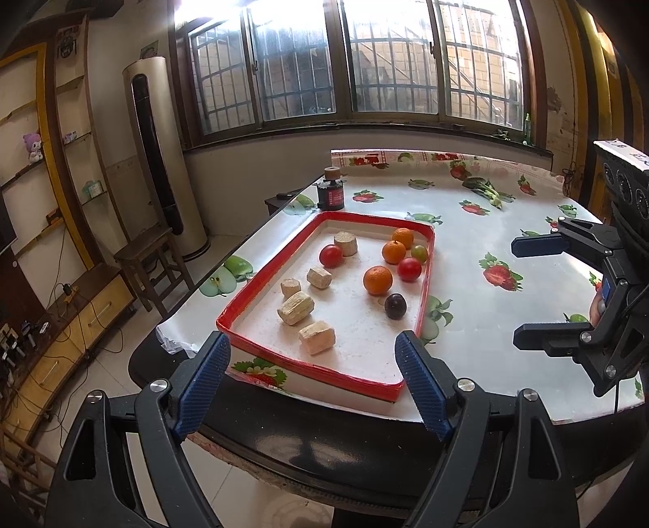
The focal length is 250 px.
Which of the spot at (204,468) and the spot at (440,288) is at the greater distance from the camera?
spot at (204,468)
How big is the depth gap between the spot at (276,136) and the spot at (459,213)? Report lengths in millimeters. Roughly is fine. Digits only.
1064
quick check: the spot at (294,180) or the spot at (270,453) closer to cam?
spot at (270,453)
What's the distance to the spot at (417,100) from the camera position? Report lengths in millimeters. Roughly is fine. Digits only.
1265
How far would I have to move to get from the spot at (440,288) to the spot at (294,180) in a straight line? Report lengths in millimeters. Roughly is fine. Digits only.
1559
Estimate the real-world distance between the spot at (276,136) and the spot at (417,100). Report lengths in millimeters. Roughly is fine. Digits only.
996
